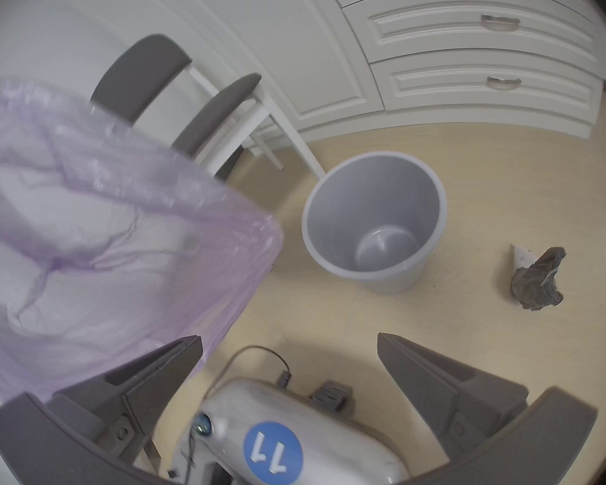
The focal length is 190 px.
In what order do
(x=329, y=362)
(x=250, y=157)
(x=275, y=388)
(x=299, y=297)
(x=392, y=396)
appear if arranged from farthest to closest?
(x=250, y=157) → (x=299, y=297) → (x=329, y=362) → (x=392, y=396) → (x=275, y=388)

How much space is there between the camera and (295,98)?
0.64 metres

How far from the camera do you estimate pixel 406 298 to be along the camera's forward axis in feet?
1.32

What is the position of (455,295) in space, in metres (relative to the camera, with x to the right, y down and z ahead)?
(0.333, 0.112, 0.349)

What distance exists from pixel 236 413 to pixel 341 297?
13.94 inches

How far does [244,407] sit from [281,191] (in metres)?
0.75

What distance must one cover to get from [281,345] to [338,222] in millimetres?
379

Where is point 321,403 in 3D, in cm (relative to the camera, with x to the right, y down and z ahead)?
(3.8, 28.8, 28.4)

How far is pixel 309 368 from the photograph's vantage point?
44.3 cm

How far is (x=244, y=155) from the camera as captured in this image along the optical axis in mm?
1208

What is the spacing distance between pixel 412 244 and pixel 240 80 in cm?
54.6

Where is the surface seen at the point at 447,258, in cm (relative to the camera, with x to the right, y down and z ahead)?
(33.6, 3.5, 38.9)

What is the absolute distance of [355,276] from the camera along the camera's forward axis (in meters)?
0.25

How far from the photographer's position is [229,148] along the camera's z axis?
37.3 centimetres

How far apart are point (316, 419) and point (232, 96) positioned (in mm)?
563

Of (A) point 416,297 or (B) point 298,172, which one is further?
(B) point 298,172

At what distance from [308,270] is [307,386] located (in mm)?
322

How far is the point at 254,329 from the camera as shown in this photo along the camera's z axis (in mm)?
585

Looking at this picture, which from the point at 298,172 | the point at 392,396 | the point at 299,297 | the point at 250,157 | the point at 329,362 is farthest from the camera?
the point at 250,157

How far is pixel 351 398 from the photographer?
36.1cm

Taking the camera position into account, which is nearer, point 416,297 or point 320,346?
point 416,297

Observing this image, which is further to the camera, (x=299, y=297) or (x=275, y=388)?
(x=299, y=297)

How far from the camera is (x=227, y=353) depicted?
60.0 cm
